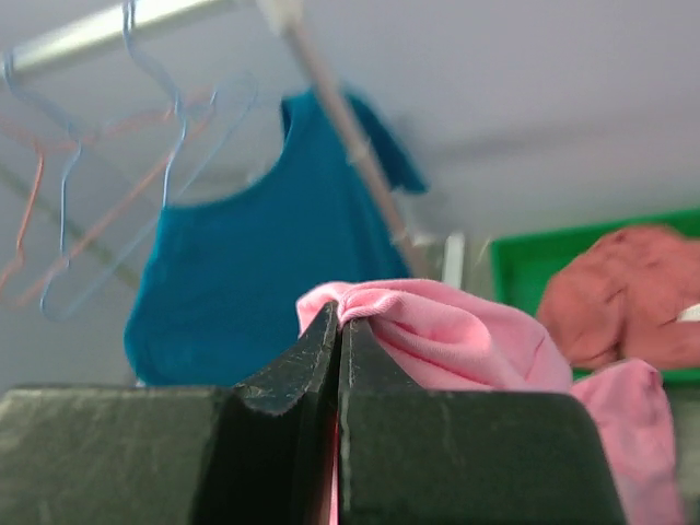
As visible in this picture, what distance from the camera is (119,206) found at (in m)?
0.857

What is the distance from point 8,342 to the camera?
2.204 feet

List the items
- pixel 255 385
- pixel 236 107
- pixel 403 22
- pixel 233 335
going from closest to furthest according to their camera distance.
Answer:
pixel 255 385 → pixel 233 335 → pixel 403 22 → pixel 236 107

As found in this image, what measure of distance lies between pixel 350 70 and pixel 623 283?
474 millimetres

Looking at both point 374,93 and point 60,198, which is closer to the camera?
point 374,93

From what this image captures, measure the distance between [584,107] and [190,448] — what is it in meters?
0.639

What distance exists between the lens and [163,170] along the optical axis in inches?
32.52

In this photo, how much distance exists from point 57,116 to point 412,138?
24.40 inches

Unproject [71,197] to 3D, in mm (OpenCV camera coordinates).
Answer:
(-522, -114, 773)

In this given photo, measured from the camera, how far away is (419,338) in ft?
0.452

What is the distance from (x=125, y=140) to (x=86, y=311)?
1.055 ft

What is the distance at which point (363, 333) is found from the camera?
0.112m

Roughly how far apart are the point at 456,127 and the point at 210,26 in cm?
36.8

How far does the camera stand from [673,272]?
1.881ft

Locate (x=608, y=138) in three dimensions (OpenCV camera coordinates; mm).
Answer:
(339, -166, 578)

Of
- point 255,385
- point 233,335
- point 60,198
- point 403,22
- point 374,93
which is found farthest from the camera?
point 60,198

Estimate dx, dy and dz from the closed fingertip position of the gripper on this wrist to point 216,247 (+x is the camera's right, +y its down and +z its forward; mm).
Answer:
(-142, -32, 294)

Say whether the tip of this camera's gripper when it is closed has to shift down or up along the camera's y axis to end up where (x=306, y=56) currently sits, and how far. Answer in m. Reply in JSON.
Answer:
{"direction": "up", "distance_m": 0.178}

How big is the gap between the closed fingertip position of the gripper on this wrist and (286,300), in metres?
0.399

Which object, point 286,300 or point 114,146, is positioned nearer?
point 286,300

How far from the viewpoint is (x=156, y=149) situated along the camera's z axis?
0.785m

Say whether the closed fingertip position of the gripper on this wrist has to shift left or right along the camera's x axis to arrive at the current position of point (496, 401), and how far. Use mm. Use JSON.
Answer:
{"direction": "right", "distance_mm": 16}

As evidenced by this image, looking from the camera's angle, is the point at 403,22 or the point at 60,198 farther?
the point at 60,198

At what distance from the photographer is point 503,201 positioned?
27.98 inches

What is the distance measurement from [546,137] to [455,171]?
0.467 feet

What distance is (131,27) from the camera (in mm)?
343

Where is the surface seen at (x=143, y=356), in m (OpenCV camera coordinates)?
(-0.201, 0.089, 0.399)
